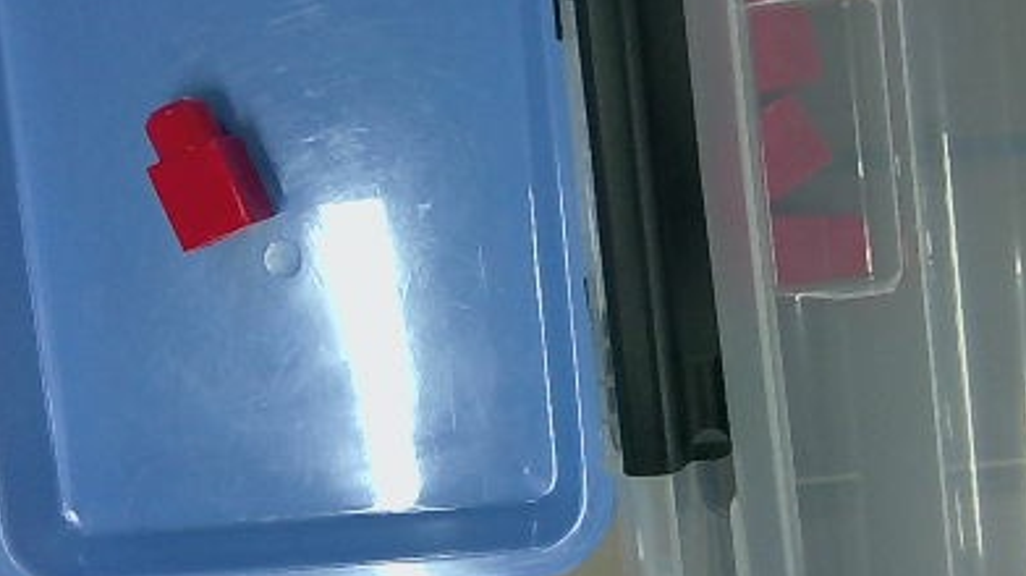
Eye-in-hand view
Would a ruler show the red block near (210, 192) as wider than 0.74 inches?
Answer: yes
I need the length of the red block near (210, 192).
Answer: 2.2 inches
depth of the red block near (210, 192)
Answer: 18.9 inches
